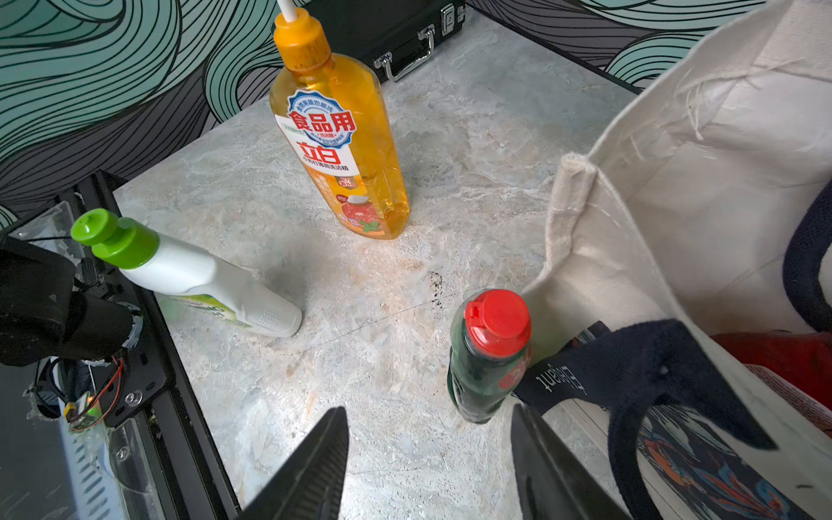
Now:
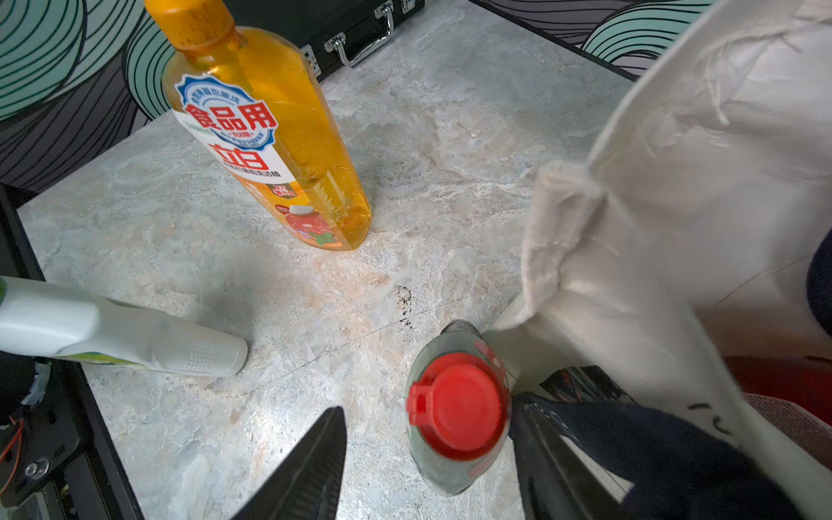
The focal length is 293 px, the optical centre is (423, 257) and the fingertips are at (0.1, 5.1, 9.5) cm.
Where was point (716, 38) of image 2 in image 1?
[693, 79]
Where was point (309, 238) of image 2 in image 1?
[357, 225]
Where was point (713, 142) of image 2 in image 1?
[703, 155]
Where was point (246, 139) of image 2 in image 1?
[329, 139]
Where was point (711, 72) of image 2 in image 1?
[691, 102]
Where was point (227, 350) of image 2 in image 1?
[287, 314]
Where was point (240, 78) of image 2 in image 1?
[329, 92]
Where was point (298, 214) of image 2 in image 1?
[354, 203]
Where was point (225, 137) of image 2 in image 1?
[313, 137]
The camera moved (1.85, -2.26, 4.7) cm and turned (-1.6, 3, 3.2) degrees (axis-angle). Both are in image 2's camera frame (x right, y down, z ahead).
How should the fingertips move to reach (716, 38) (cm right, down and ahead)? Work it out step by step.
In image 1: (693, 79)
Lens distortion: small
Without the rotation = (693, 79) rotated by (1.6, -3, -3.2) degrees = (660, 62)
Shift in x = 660 - 716 = -56 px
Pixels from centre = 660 - 423 = 237 px
Depth = (focal length * move right - pixels from centre * move ahead) / shift = (293 * 1.85 - 237 * 4.7) / (-56) = (542.05 - 1113.9) / (-56) = -571.85 / (-56) = 10.2 cm
Right of the camera ≈ 10.2 cm
Down from the camera ≈ -7.2 cm
Offset = (right, down, depth) - fingertips = (10.2, -7.2, 10.2) - (0.1, 5.1, 9.5) = (10.1, -12.3, 0.7) cm
Is that point where the fingertips would close? no
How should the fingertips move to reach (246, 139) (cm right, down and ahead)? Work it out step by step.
In image 1: (329, 139)
Lens distortion: small
Without the rotation = (329, 139) rotated by (1.6, -3, -3.2) degrees = (304, 133)
Shift in x = 304 - 246 = 58 px
Pixels from centre = 304 - 423 = -119 px
Depth = (focal length * move right - pixels from centre * move ahead) / shift = (293 * 1.85 - (-119) * 4.7) / 58 = (542.05 - (-559.3)) / 58 = 1101.35 / 58 = 19.0 cm
Right of the camera ≈ -11.6 cm
Down from the camera ≈ -7.2 cm
Offset = (right, down, depth) - fingertips = (-11.6, -7.2, 19.0) - (0.1, 5.1, 9.5) = (-11.7, -12.3, 9.5) cm
Is that point where the fingertips would close? no
